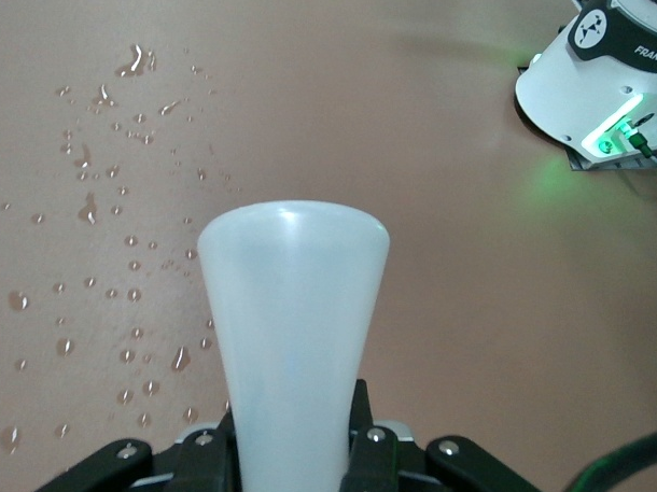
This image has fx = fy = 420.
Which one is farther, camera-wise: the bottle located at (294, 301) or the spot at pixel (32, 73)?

The spot at pixel (32, 73), I'd say.

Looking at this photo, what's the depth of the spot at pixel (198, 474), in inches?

I'd estimate 3.8 inches.

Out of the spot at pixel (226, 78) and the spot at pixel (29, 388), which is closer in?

The spot at pixel (29, 388) is closer to the camera.

